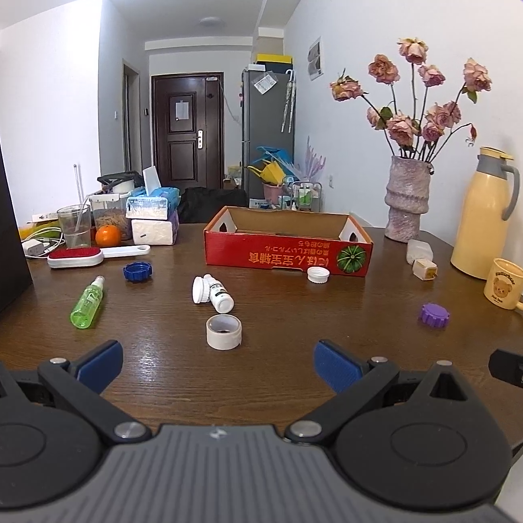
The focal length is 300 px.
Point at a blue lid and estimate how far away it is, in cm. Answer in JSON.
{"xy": [137, 272], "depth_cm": 53.2}
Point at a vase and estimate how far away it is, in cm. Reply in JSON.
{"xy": [407, 199], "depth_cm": 69.6}
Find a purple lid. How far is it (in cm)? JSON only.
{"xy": [433, 316], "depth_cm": 38.6}
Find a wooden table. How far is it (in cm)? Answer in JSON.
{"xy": [301, 342], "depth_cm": 38.2}
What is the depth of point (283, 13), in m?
2.458
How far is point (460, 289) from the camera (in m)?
0.489
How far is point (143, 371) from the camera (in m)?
0.334
